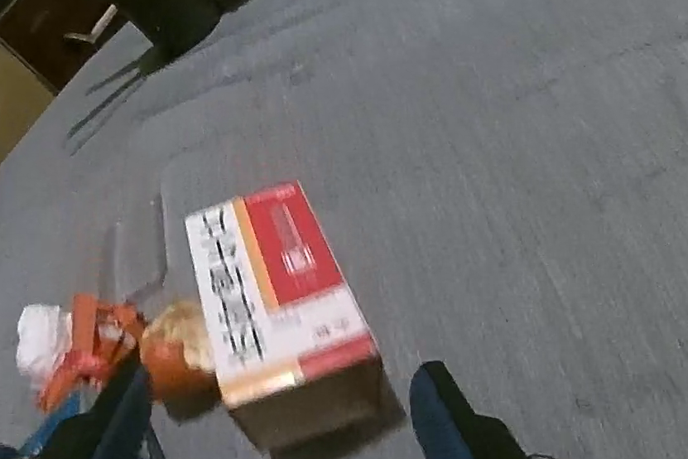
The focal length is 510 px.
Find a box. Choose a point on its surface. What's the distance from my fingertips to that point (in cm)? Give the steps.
Where the fingertips would meet: pixel (280, 372), depth ≈ 12.9 cm
Box: pixel (292, 343), depth ≈ 14.7 cm
Ahead = object depth - fingertip depth = 14.7 - 12.9 = 1.8 cm
Right of the fingertips ≈ 0.4 cm
Down from the fingertips ≈ -0.4 cm
Distance = √(ahead² + right² + down²) = √(1.8² + 0.4² + (-0.4)²) = 1.9 cm
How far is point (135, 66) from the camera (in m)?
0.502
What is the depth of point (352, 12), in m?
0.327
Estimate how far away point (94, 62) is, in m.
0.608
